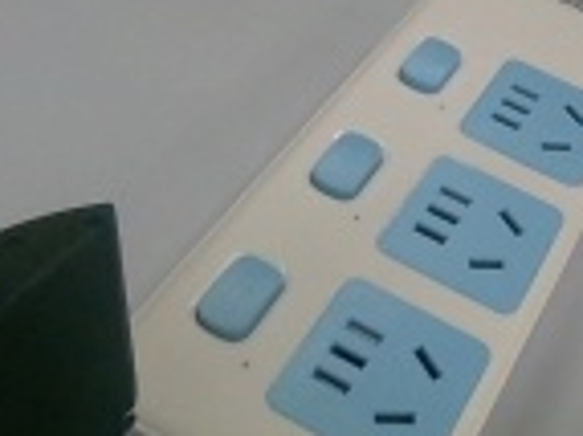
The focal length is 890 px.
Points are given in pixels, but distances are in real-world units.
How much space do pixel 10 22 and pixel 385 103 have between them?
0.122 m

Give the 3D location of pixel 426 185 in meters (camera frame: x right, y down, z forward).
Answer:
(0.032, -0.008, 0.207)

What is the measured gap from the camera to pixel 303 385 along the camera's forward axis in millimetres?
176

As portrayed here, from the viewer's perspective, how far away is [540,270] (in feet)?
0.632

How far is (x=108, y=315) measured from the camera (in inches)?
3.45

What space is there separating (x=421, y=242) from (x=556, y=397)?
5.2 cm

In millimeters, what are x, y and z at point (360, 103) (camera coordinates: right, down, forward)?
(18, -29, 223)

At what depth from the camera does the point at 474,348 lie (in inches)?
7.11

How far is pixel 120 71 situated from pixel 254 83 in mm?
38

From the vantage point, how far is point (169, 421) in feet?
0.567

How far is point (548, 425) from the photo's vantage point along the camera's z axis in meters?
0.202

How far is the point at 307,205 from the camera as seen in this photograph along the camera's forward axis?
0.203m

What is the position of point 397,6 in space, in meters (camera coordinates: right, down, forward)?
(0.036, -0.071, 0.291)

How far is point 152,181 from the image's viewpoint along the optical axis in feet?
0.804

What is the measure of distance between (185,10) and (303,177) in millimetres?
102

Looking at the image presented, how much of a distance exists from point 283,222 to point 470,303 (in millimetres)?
45

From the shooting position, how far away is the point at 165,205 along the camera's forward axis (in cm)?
24.0
